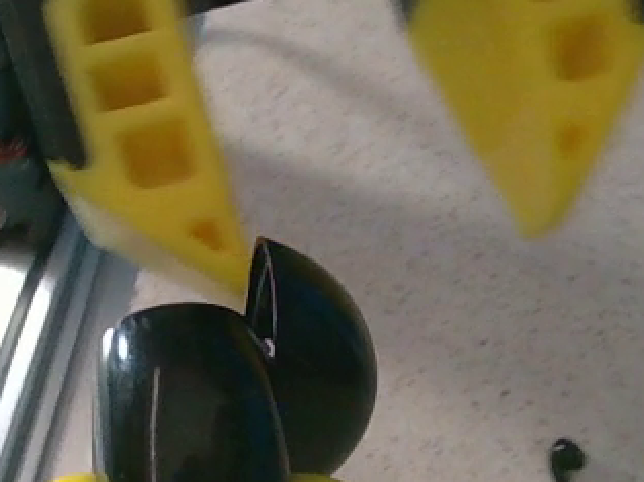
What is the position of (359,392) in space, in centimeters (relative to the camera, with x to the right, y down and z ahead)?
(0.5, 2.0, 10.7)

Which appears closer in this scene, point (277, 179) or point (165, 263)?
point (165, 263)

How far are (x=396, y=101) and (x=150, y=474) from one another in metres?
0.46

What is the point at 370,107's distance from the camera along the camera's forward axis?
51.0cm

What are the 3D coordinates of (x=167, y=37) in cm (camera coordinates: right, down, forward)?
(-2.4, -3.1, 12.0)

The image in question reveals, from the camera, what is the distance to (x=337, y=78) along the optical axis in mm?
522

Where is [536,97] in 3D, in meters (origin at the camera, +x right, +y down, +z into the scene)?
(0.033, -0.023, 0.133)

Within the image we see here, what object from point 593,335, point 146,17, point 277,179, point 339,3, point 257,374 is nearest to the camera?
point 257,374

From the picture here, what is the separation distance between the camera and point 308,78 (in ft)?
1.71

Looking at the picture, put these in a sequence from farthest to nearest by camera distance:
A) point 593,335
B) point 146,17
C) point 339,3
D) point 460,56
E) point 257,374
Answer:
point 339,3, point 593,335, point 460,56, point 146,17, point 257,374

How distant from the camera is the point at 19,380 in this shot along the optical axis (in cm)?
39.0

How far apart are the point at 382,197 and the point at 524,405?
0.450ft

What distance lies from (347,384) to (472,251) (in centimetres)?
35.6

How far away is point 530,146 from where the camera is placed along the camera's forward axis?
136 millimetres

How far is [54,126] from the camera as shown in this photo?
11.7 cm

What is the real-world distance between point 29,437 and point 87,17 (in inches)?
12.12

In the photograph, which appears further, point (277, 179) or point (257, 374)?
point (277, 179)

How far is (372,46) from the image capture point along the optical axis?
1.776ft

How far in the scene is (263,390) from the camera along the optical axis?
8.4 centimetres

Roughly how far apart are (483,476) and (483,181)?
6.86 inches

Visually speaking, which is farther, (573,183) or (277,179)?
(277,179)

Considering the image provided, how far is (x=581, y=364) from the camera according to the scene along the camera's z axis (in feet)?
1.38
